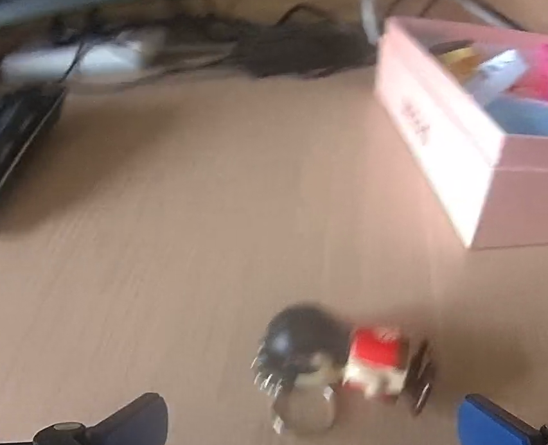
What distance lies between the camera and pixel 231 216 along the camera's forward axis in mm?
264

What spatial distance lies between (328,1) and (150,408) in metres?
0.438

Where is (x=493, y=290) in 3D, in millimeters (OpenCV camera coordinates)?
(106, 31, 215)

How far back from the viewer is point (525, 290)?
0.703 feet

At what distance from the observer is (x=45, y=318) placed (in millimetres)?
209

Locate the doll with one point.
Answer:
(342, 366)

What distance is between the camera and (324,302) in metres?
0.213

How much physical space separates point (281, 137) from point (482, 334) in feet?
0.633

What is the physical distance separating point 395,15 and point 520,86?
182 millimetres

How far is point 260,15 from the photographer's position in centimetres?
47.2

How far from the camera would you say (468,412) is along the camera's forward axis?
0.117m

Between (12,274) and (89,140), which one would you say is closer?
(12,274)

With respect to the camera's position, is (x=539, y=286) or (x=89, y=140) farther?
(x=89, y=140)

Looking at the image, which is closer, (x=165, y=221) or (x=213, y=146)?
(x=165, y=221)

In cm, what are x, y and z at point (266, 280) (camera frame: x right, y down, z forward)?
(-0.4, 2.7, 22.5)

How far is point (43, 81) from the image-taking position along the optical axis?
1.487 ft

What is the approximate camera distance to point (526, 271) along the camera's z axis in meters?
0.224

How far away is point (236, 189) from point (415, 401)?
0.528 ft
